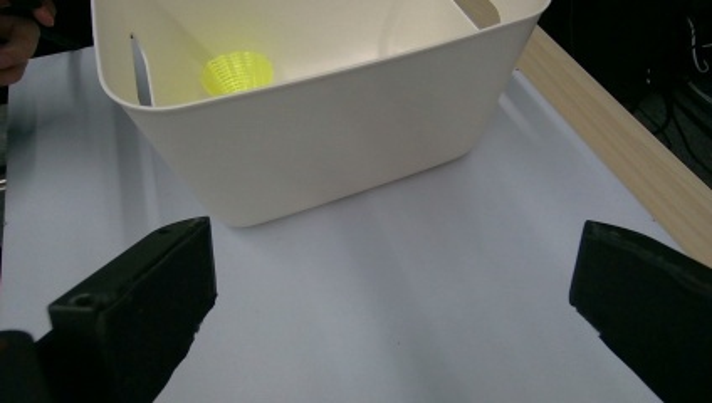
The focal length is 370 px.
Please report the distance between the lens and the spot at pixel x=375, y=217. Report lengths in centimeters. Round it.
31 centimetres
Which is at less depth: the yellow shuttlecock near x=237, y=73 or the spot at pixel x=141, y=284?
the spot at pixel x=141, y=284
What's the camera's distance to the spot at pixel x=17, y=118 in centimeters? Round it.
35 centimetres
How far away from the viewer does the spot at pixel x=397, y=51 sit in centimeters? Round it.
39 centimetres
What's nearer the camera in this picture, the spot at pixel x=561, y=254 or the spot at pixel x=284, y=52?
the spot at pixel x=561, y=254
